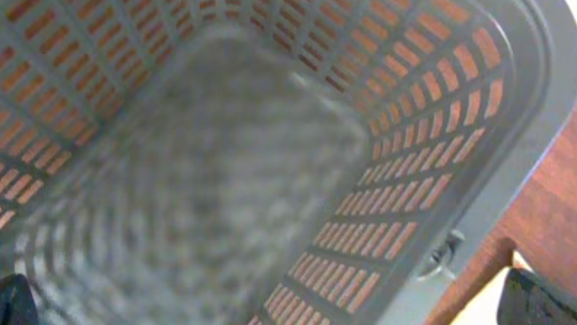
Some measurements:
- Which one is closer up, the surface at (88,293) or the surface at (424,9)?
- The surface at (424,9).
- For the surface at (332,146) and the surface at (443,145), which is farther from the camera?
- The surface at (332,146).
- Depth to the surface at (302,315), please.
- Approximately 0.334 m.
